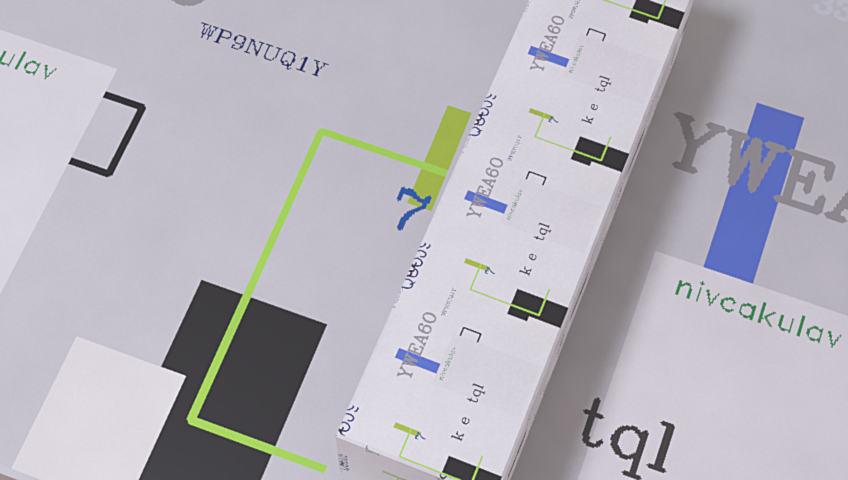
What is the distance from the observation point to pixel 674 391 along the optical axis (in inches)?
18.35

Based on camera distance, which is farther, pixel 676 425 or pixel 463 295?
pixel 676 425

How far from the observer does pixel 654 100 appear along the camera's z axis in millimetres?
473

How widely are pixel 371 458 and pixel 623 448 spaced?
80 millimetres

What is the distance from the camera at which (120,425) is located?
1.509 ft

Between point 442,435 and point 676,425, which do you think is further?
point 676,425

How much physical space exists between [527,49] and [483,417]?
0.113 m

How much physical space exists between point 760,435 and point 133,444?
0.181m

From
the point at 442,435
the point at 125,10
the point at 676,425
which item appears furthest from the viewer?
the point at 125,10

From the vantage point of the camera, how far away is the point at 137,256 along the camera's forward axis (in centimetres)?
48.2

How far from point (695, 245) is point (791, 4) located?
0.094 m

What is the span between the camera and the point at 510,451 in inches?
16.35

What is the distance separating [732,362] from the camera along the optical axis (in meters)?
0.470

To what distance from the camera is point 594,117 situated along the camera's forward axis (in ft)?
1.497

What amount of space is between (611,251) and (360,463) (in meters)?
0.107

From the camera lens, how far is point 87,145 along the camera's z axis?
0.497 m

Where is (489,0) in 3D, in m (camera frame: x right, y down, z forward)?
(0.021, -0.078, 0.521)

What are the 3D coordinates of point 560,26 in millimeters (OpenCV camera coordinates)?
(40, -63, 469)

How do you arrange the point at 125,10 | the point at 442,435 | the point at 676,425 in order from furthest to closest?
the point at 125,10 → the point at 676,425 → the point at 442,435

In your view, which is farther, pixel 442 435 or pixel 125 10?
pixel 125 10

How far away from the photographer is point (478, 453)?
415 millimetres

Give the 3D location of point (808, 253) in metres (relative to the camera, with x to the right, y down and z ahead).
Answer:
(0.117, 0.004, 0.485)

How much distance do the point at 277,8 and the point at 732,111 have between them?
150 millimetres
